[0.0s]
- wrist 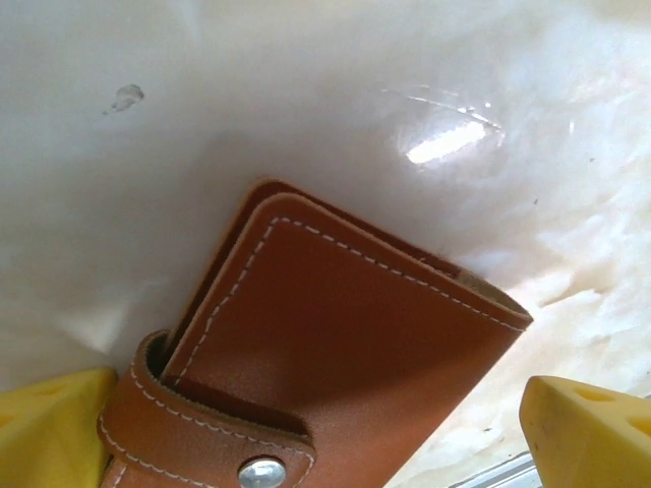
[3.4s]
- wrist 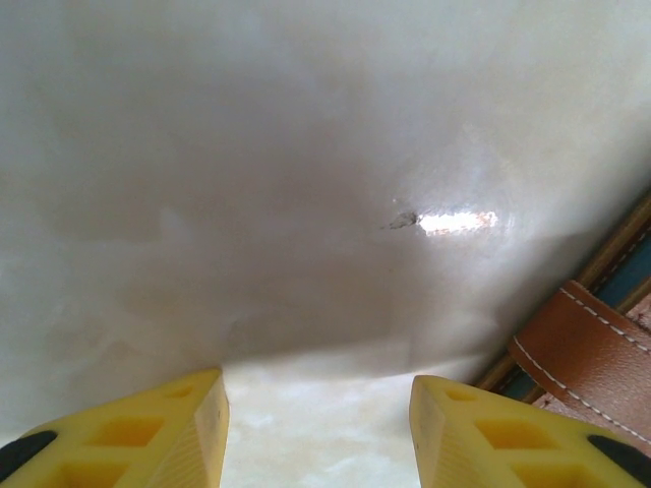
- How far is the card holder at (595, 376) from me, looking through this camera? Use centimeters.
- 8.1 centimetres.
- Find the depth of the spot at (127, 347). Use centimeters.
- 8.3 centimetres.
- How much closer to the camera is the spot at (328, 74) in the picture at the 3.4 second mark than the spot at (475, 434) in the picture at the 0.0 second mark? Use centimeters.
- 8.3 centimetres.
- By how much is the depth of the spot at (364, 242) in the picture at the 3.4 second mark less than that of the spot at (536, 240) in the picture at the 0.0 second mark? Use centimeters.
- 2.5 centimetres.
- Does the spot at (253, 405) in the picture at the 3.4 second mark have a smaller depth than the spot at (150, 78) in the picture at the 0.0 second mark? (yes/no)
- No.
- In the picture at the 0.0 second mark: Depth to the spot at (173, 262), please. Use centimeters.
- 8.2 centimetres.
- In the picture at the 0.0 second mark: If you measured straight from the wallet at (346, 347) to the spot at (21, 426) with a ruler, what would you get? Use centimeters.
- 5.6 centimetres.
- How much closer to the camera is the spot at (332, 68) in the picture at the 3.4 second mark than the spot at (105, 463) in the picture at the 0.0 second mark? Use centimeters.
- 2.3 centimetres.
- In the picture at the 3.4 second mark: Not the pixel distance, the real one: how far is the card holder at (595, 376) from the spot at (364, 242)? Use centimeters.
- 5.5 centimetres.
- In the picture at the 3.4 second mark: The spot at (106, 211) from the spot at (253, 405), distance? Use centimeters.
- 5.6 centimetres.
